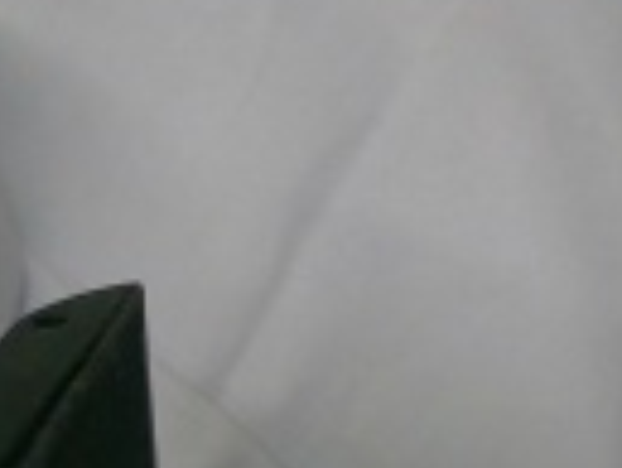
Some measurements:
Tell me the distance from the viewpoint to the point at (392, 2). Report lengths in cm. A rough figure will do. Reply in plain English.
In camera coordinates, the point at (392, 2) has a depth of 19 centimeters.

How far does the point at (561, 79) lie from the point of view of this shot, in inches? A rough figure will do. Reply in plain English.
From the viewpoint of this photo, the point at (561, 79) is 7 inches away.

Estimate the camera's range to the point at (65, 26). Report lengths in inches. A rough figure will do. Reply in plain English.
From the lens, the point at (65, 26) is about 7 inches away.

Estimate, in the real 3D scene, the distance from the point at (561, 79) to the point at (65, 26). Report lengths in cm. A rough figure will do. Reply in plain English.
In the real scene, the point at (561, 79) and the point at (65, 26) are separated by 8 centimeters, point to point.

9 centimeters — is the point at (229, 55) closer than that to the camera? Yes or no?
No.

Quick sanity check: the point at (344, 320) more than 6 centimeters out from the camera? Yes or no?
Yes.

